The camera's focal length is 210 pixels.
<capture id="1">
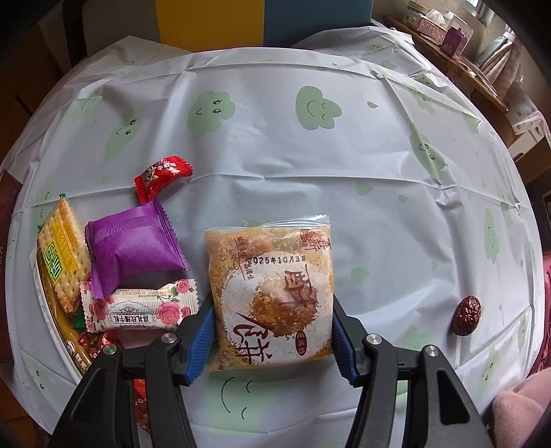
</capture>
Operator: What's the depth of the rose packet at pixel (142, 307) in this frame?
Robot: 0.098 m
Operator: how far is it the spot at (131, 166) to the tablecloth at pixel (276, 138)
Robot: 0.122 m
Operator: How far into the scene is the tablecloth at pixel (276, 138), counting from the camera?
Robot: 0.153 m
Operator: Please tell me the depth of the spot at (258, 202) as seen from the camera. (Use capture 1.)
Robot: 0.136 m
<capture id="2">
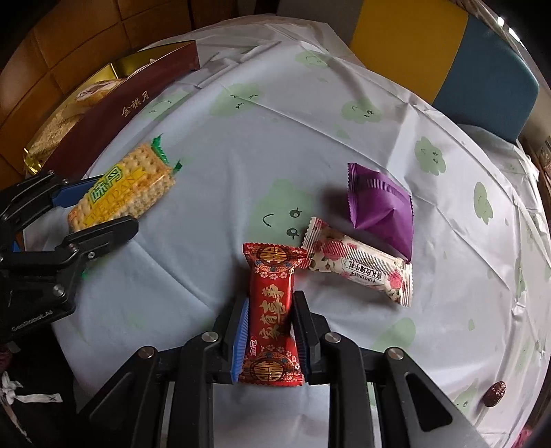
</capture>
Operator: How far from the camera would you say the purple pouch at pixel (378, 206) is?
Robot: 0.115 m
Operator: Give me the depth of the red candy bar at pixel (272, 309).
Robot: 0.105 m
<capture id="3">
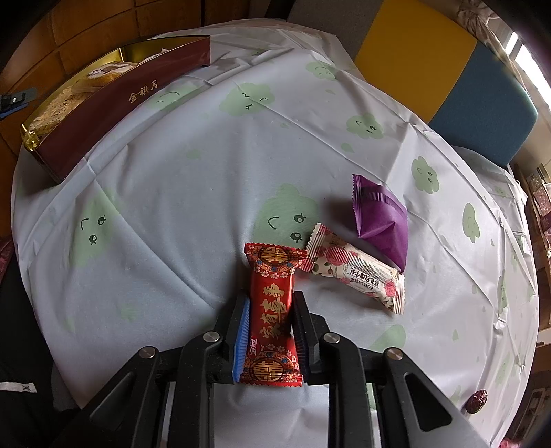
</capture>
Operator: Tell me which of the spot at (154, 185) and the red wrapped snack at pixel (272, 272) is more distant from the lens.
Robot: the spot at (154, 185)
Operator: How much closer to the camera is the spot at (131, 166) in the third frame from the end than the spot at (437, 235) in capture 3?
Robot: 0.024 m
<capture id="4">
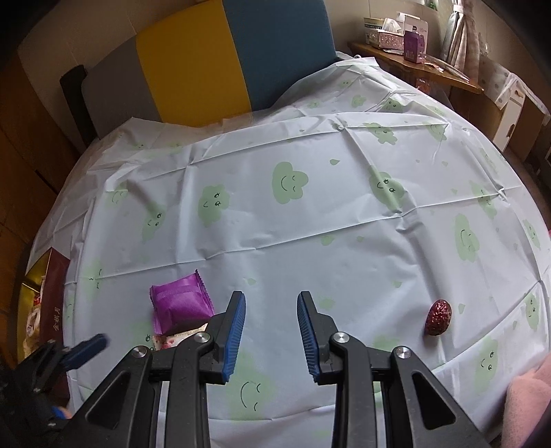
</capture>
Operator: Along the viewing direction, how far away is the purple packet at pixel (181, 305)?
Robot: 0.174 m
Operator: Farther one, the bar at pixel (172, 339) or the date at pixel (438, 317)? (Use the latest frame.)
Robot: the bar
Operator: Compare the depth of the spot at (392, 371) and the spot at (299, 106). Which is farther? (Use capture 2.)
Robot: the spot at (299, 106)
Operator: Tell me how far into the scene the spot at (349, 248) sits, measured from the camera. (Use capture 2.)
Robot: 0.119 m
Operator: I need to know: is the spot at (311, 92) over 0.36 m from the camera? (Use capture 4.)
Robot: yep
